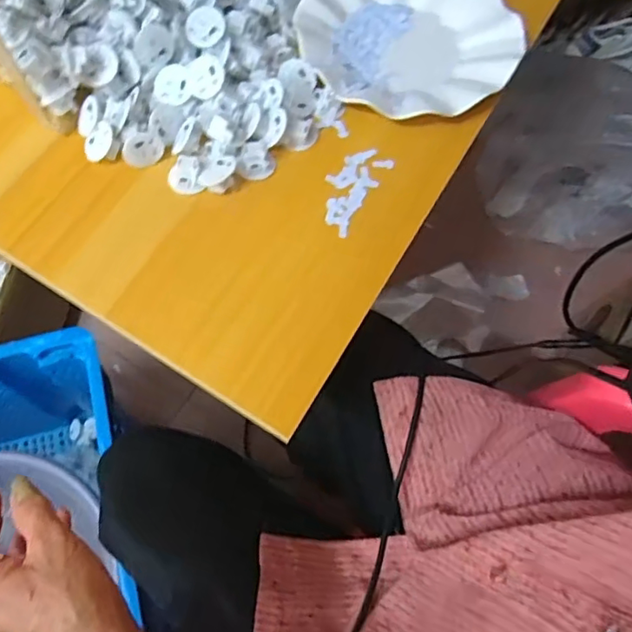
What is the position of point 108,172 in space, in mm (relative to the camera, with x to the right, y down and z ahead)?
(-172, -120, 434)

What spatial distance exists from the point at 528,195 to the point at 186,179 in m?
0.828

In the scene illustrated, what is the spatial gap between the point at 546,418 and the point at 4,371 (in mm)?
571

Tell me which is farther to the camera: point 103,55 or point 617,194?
point 617,194

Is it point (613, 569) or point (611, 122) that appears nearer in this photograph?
point (613, 569)

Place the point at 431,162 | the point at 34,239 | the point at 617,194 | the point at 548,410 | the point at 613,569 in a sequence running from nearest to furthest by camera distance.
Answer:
1. the point at 613,569
2. the point at 34,239
3. the point at 431,162
4. the point at 548,410
5. the point at 617,194

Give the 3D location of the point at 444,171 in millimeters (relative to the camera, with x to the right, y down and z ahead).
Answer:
(98, -117, 468)

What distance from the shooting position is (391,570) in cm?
49.0

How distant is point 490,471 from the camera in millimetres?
476

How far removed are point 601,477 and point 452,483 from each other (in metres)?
0.104

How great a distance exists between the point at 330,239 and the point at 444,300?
0.598m

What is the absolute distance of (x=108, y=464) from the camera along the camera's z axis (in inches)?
18.48

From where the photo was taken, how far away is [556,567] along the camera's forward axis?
356 millimetres

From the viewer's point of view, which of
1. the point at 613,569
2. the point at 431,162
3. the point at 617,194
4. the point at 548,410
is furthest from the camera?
the point at 617,194

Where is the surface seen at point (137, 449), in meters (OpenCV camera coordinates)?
(-0.166, 0.121, 0.496)

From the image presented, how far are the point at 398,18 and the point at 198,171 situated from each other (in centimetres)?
24.6

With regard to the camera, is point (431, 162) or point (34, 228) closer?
point (34, 228)

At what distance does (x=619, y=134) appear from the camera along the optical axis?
82.7cm

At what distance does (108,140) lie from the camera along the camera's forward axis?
0.425 m

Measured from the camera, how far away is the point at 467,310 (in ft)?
3.267

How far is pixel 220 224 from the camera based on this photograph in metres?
0.422

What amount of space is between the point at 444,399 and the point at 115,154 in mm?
350

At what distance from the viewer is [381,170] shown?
1.526 ft
